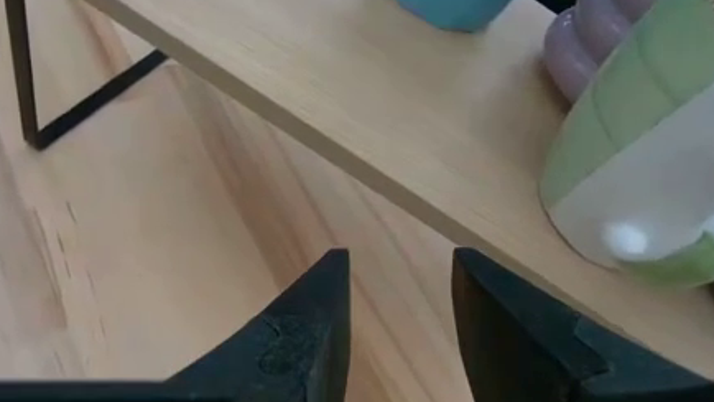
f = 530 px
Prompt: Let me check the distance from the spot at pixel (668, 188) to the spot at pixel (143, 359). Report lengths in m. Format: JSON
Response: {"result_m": 0.253}

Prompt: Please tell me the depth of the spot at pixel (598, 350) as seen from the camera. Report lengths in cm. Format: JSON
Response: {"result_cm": 6.6}

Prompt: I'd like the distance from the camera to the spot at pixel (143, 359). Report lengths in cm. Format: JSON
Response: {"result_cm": 28.0}

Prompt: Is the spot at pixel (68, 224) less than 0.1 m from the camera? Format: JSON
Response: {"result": false}

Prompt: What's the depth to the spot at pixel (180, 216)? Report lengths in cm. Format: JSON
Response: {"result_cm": 33.2}

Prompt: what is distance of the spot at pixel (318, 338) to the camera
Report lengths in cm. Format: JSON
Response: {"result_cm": 6.9}

